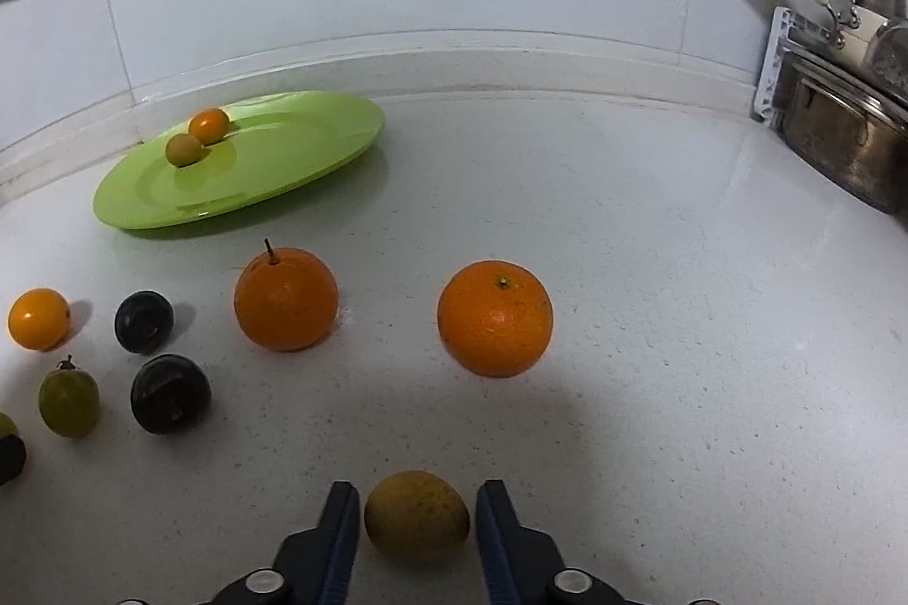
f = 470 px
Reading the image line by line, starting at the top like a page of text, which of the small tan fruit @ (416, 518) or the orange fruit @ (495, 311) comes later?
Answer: the small tan fruit
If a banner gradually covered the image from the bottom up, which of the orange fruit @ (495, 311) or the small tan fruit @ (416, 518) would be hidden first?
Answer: the small tan fruit
